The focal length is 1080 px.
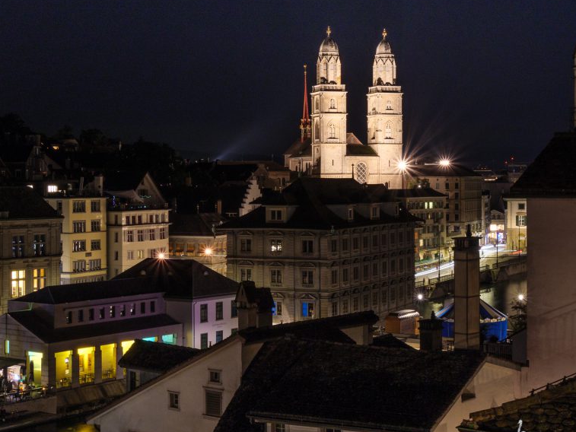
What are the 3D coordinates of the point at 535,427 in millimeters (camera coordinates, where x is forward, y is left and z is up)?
(13773, -3132, -2685)

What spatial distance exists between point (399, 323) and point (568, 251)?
46980mm

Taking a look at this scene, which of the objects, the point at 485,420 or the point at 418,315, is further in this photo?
the point at 418,315

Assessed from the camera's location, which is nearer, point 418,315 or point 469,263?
point 469,263

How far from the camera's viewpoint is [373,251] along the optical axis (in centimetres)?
7905

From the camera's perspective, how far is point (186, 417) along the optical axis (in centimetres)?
2772

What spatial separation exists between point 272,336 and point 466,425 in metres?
13.0

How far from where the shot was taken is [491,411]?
47.1 ft

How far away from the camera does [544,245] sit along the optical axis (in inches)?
1047

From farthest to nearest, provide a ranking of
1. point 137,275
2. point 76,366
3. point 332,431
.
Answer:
1. point 137,275
2. point 76,366
3. point 332,431

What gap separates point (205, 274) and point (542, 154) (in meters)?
41.5

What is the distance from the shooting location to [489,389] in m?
23.3

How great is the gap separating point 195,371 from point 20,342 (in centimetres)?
3227

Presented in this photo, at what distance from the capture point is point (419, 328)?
101 feet

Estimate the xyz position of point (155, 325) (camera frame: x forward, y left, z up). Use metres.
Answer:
(63.26, 7.79, -6.47)

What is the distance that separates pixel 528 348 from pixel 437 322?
405cm

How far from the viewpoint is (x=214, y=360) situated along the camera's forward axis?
27070 millimetres

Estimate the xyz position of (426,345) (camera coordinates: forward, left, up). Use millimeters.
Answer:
(30235, -3862, -3621)

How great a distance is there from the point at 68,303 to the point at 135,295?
555 centimetres

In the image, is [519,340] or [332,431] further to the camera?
[519,340]

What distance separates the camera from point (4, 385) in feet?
177

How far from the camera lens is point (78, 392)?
56476mm

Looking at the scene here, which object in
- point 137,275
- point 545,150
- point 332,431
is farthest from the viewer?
point 137,275
